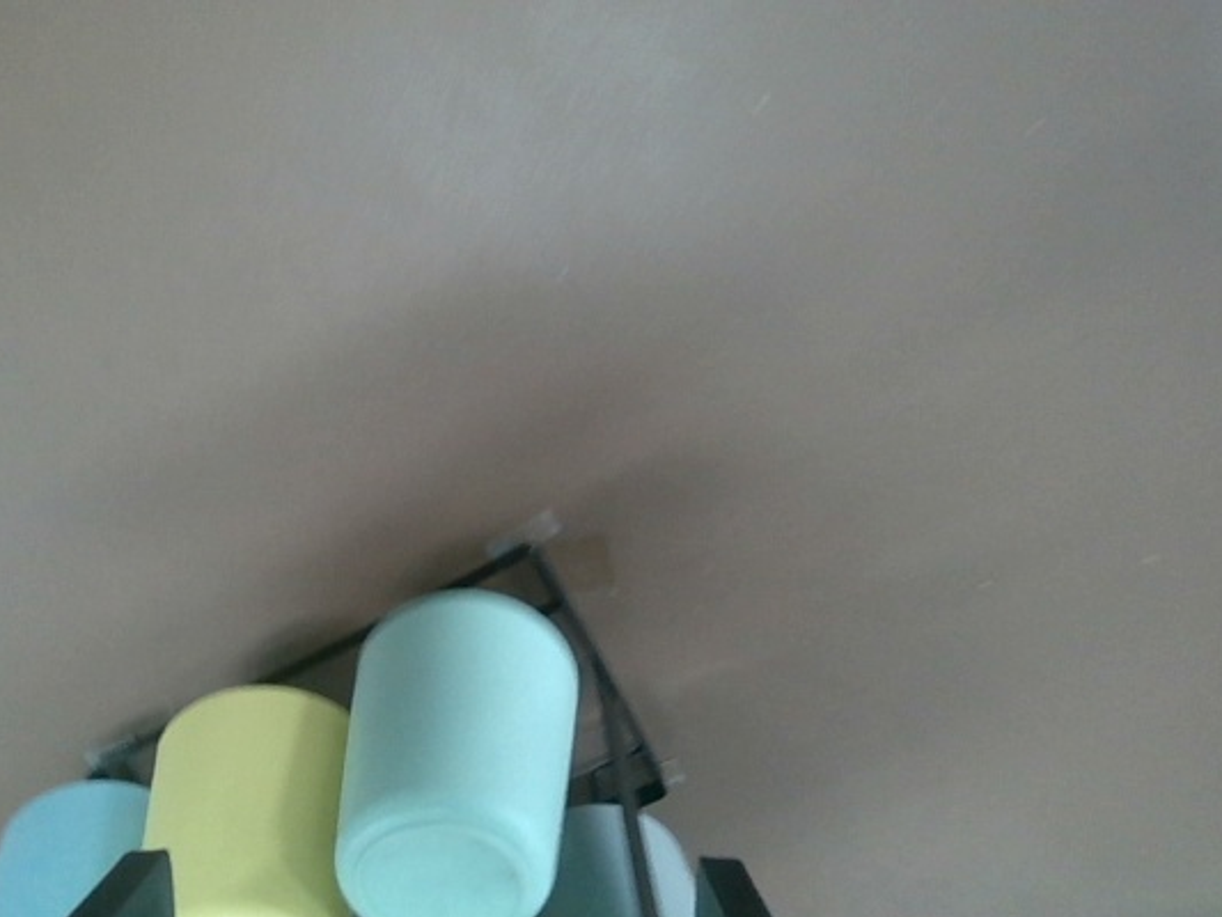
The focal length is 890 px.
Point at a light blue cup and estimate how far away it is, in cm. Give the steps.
Location: (461, 727)
Opposite edges: (346, 758), (567, 782)
Apparent size = sqrt((567 - 346)**2 + (782 - 758)**2) = 222 px
Physical size ~ 6.2 cm
Distance from the camera = focal length * physical size / apparent size = 890 * 6.2 / 222 = 24.9 cm
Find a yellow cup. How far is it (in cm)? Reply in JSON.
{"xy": [248, 769], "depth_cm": 26.4}
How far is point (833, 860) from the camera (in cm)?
42.0
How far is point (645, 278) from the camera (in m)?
0.330
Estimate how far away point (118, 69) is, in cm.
30.6
